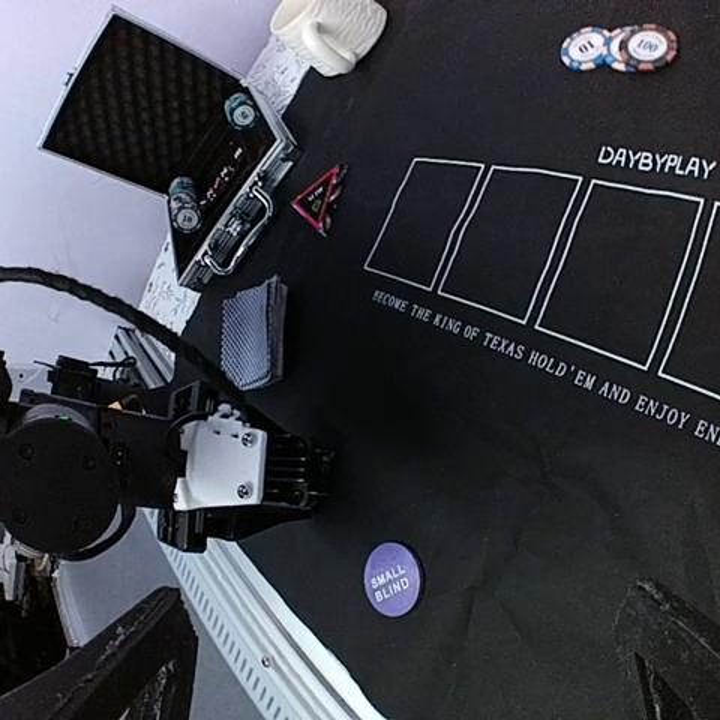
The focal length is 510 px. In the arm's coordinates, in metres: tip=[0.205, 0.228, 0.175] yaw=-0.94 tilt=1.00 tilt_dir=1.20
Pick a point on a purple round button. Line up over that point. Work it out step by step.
Purple round button: at (393, 573)
Spot straight below the gripper: (628, 556)
Offset right in the picture ~ -0.144 m
Offset up in the picture ~ -0.007 m
Picture right, in the arm's axes = (cos(yaw), sin(yaw)) = (cos(-0.94), sin(-0.94)) = (0.590, -0.808)
Picture up, in the arm's axes = (-sin(yaw), cos(yaw)) = (0.808, 0.590)
Move = offset right * picture right + offset up * picture up = -0.144 * (0.590, -0.808) + (-0.007) * (0.808, 0.590) = (-0.091, 0.112) m
Target = tip + move = (0.205, 0.228) + (-0.091, 0.112) = (0.114, 0.340) m
Length of the move = sqrt((-0.091)**2 + 0.112**2) = 0.144 m
Already lined up (within 0.02 m)? 0.144 >= 0.02, so no
